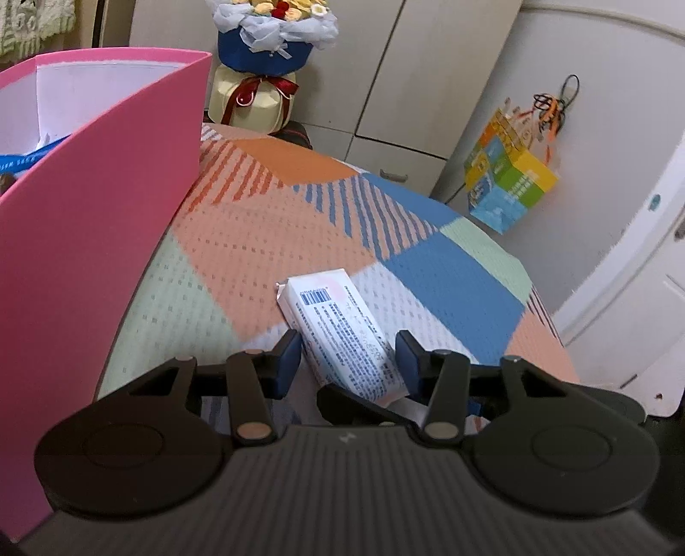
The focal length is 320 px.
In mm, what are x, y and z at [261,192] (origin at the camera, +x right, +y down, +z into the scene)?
(-75, -64, 272)

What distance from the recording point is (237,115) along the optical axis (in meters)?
0.586

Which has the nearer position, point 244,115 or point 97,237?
point 97,237

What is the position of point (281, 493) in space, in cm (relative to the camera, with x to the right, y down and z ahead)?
(-1.0, 3.7, 4.1)

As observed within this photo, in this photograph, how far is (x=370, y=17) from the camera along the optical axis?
641mm

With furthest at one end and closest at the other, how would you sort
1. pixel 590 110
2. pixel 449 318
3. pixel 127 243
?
pixel 590 110 → pixel 449 318 → pixel 127 243

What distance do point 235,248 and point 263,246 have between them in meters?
0.020

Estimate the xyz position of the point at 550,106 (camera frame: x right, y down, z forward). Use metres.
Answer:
(0.446, -0.345, 0.531)

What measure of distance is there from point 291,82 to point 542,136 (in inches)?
22.07

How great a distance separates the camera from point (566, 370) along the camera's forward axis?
239 millimetres

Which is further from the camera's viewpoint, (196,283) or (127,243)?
(196,283)

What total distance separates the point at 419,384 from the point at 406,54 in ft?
2.900

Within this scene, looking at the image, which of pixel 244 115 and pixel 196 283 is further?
pixel 244 115

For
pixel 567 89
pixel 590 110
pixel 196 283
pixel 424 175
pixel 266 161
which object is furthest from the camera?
pixel 424 175

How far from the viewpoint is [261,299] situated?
0.618ft

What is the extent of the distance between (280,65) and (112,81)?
42.2cm

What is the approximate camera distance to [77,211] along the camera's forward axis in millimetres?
82

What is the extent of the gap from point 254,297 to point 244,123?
54.6cm

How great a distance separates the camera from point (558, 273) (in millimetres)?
547

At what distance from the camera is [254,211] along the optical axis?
9.74 inches

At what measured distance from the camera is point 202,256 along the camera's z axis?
0.645 feet

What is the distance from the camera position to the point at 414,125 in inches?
35.24

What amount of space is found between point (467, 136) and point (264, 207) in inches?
35.65
